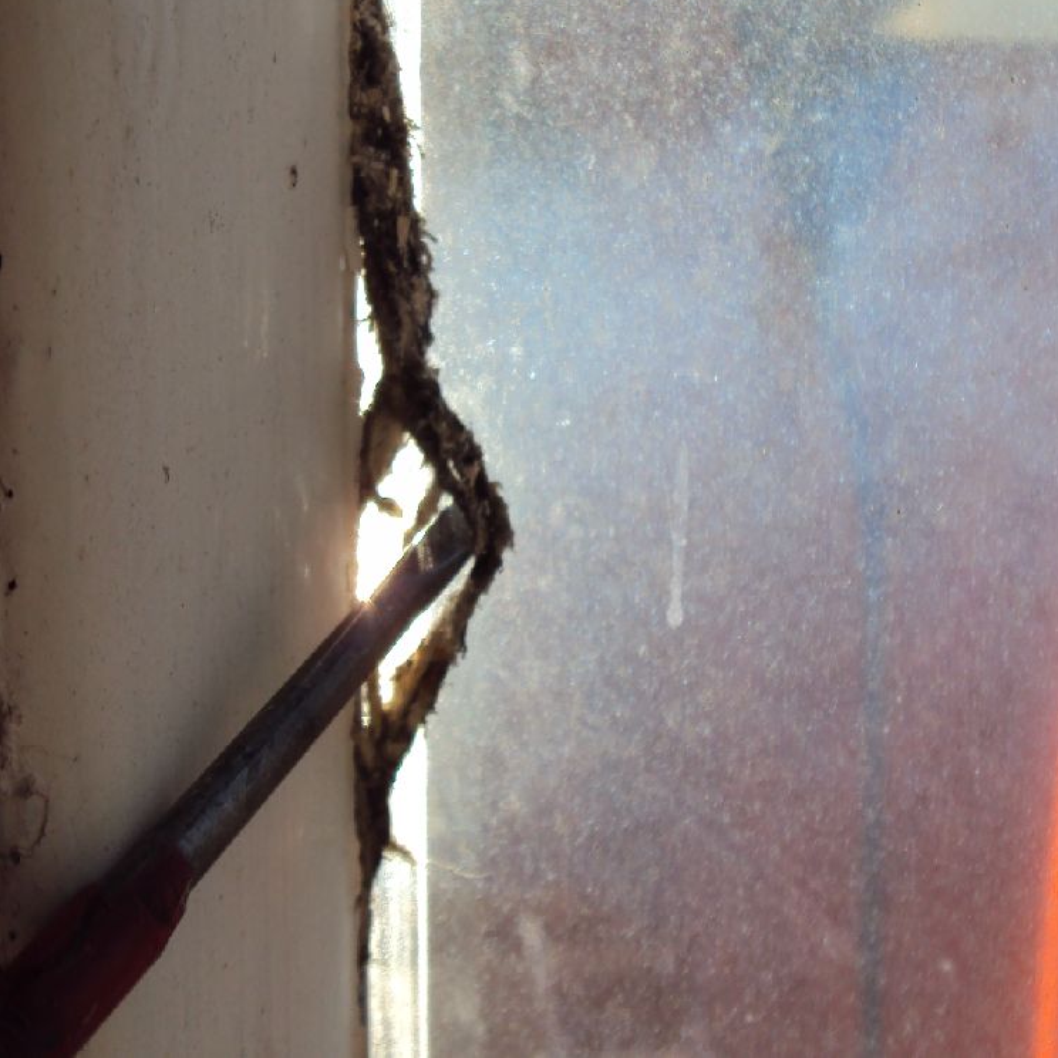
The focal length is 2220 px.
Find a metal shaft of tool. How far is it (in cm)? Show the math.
Pixel: (313, 697)
Edges: (181, 846), (464, 515)
Apparent size = √((464 − 181)² + (846 − 515)²) = 435 px
Real size ≈ 6.6 cm
Depth = focal length × real size / apparent size = 2220 × 6.6 / 435 = 33.7 cm
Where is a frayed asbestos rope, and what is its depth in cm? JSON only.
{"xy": [398, 378], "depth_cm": 40.8}
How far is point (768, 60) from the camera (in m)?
0.455
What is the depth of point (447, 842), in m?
0.480
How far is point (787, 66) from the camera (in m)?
0.455
